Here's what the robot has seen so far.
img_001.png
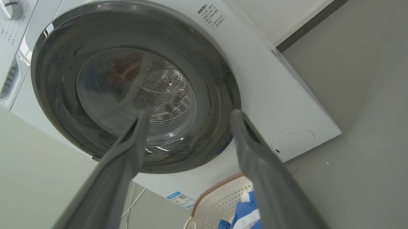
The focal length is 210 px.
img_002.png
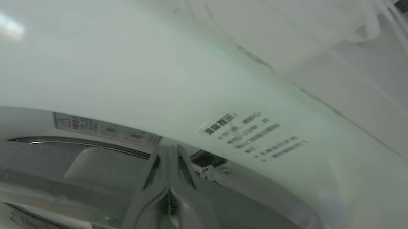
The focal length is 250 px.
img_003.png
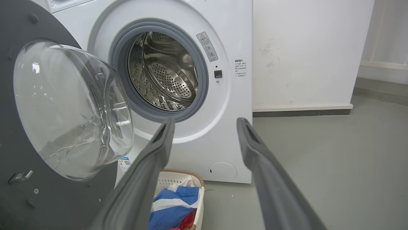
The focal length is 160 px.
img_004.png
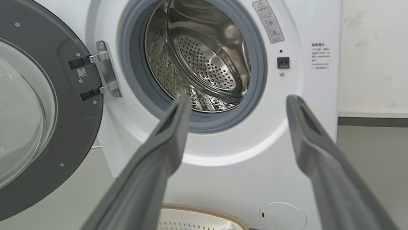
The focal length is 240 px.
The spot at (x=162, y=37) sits 0.881 m from the camera.
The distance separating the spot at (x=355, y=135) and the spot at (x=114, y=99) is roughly 0.918 m.
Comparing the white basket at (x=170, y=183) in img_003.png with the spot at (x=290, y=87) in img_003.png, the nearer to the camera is the white basket at (x=170, y=183) in img_003.png.
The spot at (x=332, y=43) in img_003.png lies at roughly 0.848 m from the camera.
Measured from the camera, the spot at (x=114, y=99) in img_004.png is 0.640 m away.
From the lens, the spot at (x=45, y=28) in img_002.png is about 0.095 m away.
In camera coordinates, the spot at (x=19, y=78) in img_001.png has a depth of 0.468 m.
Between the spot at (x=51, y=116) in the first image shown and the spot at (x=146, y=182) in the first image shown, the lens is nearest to the spot at (x=51, y=116) in the first image shown.
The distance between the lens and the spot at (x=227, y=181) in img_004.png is 0.610 m.
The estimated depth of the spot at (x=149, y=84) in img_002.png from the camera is 0.114 m.
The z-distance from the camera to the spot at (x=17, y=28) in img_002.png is 0.096 m.
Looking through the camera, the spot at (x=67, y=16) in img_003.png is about 0.459 m away.
